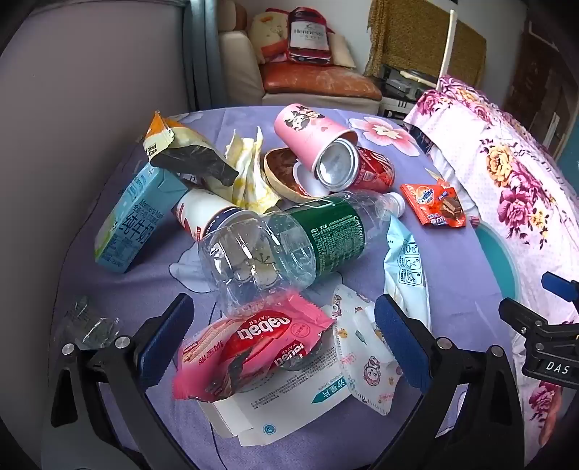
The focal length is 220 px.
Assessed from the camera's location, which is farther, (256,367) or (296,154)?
(296,154)

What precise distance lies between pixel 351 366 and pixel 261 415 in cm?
7.3

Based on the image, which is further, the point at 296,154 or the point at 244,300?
the point at 296,154

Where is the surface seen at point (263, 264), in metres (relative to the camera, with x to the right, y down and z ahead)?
(-0.012, 0.018, 0.136)

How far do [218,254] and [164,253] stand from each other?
120mm

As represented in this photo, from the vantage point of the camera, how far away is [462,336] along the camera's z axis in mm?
164

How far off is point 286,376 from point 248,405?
1.43 inches

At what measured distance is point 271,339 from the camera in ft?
0.390

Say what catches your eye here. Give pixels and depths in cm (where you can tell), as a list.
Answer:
- pink cup (308,134): 22.2 cm
- blue milk carton (134,217): 17.4 cm
- printed face mask (366,347): 13.7 cm
- green label (336,234): 15.6 cm
- pink wafer wrapper (253,347): 11.3 cm
- clear plastic scrap (87,322)

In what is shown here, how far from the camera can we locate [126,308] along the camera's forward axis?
0.571 feet

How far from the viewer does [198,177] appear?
20.4 centimetres

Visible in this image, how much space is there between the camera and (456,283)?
0.661ft

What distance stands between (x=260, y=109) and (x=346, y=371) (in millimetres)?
483

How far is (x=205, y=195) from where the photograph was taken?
199mm

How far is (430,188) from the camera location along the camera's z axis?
25.1cm

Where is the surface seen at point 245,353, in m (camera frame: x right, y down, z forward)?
(-0.022, 0.067, 0.112)

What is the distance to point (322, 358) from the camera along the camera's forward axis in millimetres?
141

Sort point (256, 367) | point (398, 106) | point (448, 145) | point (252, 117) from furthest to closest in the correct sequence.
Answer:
1. point (398, 106)
2. point (448, 145)
3. point (252, 117)
4. point (256, 367)
